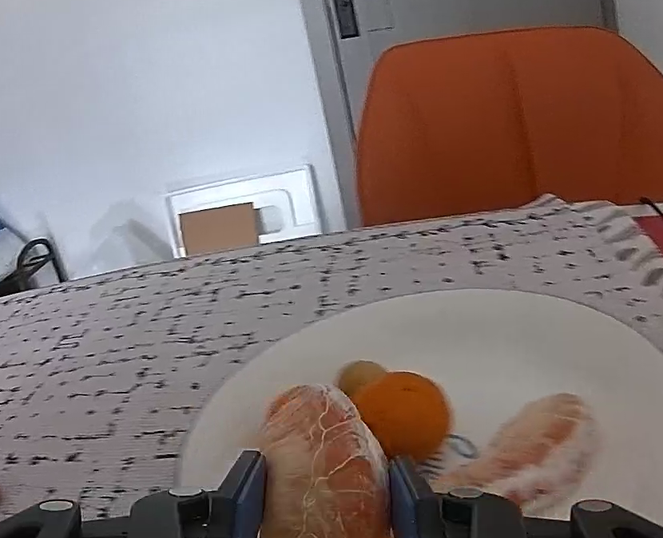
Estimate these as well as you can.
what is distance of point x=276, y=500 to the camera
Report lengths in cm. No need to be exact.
12 cm.
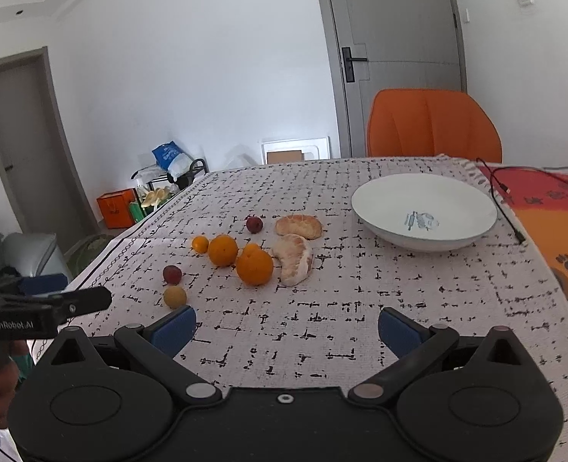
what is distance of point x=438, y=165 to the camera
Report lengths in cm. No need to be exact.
55 cm.
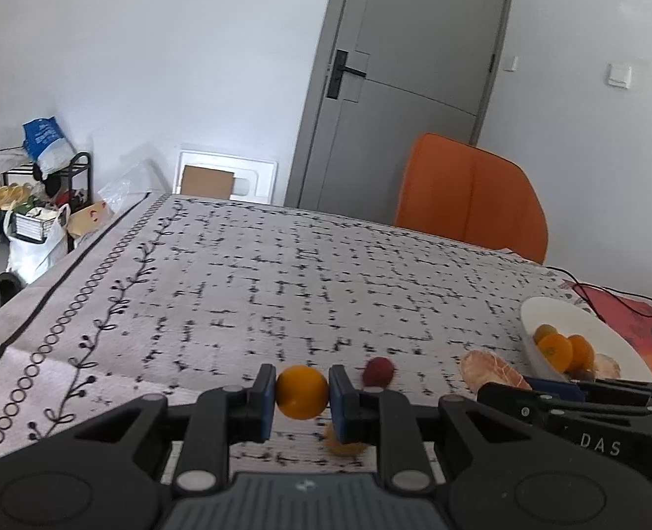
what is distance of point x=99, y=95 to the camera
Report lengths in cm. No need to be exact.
140 cm.
